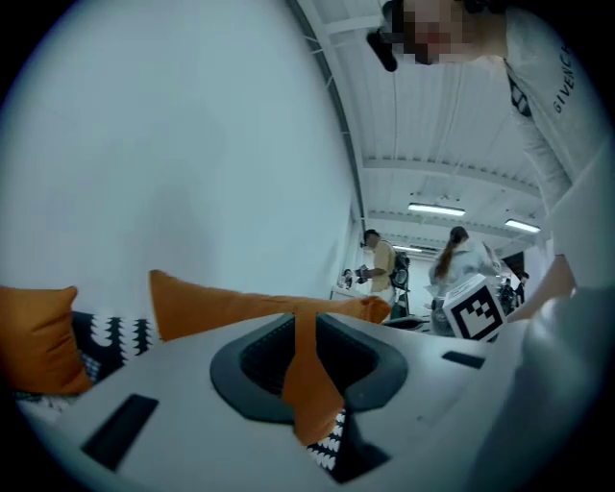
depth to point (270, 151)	60.7 centimeters
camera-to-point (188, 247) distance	35.8 centimeters
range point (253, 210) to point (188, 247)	29.1 centimeters
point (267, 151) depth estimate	59.0 centimeters
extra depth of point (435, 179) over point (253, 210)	125.8 centimeters
